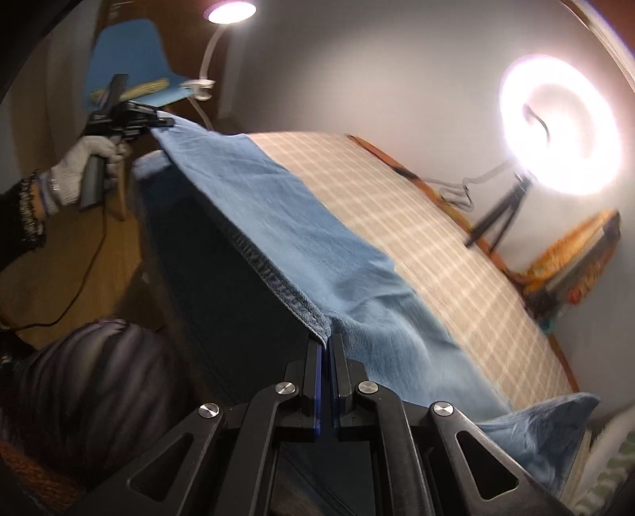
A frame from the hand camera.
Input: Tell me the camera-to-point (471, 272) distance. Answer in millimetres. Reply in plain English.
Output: Around 391 mm.
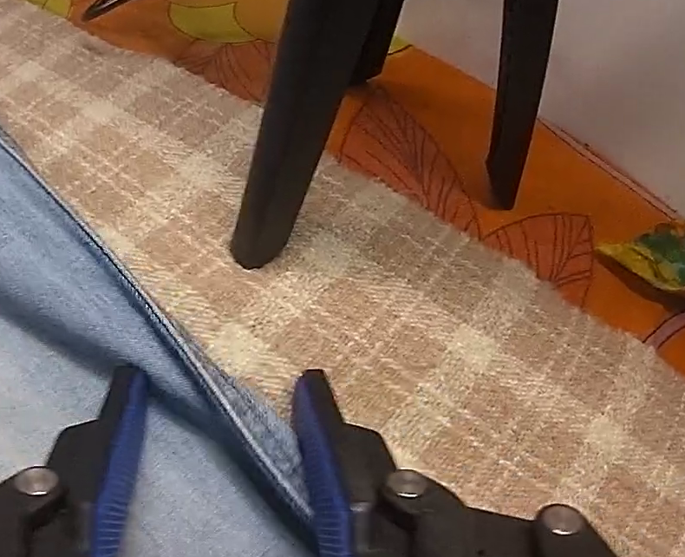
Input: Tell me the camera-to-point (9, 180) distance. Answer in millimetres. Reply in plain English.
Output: Around 141 mm.
